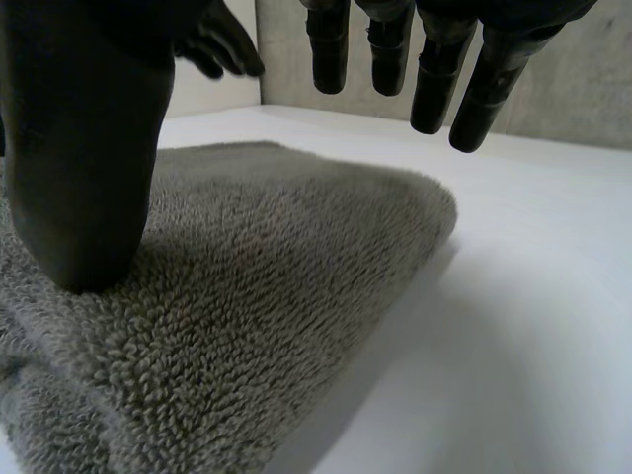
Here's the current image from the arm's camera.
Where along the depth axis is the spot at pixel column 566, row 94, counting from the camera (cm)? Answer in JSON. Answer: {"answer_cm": 54.2}
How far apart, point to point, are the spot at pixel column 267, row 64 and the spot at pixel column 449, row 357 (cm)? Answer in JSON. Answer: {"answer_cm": 88.1}
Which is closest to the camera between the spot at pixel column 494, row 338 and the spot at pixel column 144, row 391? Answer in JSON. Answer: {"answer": "spot at pixel column 144, row 391"}
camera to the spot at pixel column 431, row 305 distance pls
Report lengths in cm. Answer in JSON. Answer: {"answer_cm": 21.9}
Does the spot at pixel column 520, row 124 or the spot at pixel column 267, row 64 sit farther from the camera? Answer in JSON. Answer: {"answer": "spot at pixel column 267, row 64"}
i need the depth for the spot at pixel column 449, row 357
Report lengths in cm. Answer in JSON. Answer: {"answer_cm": 18.4}
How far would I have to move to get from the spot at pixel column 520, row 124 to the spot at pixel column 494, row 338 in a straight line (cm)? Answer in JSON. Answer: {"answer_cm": 50.9}
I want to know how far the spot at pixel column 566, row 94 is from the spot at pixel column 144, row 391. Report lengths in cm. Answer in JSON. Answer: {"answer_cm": 64.1}
